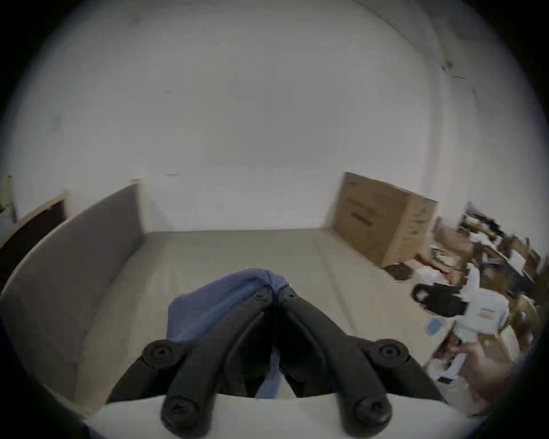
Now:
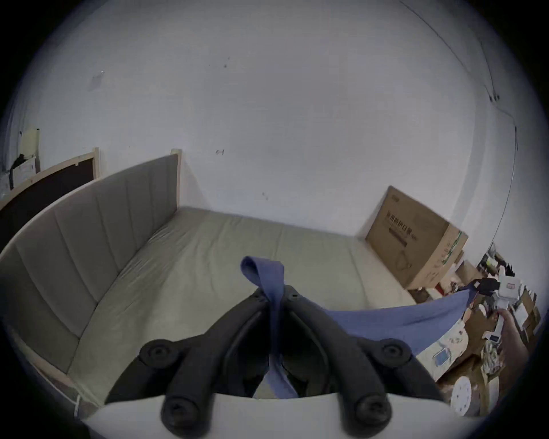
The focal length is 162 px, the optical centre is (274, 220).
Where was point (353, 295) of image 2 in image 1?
[323, 283]
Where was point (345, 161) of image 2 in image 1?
[293, 158]
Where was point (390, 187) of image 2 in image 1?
[346, 173]
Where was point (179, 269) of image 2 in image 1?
[152, 291]
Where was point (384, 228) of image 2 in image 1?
[347, 214]
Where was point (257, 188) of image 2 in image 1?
[214, 201]
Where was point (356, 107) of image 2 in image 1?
[295, 105]
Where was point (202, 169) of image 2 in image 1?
[160, 193]
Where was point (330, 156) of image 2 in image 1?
[278, 157]
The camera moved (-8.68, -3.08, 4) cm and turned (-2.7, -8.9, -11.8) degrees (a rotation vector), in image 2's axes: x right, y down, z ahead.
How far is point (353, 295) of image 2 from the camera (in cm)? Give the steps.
Same point in image 1: (323, 283)
Lens distortion: too large to triangulate
Depth: about 65.5 cm
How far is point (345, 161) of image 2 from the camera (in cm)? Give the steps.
Same point in image 1: (293, 158)
Lens distortion: too large to triangulate
Depth: about 96.5 cm
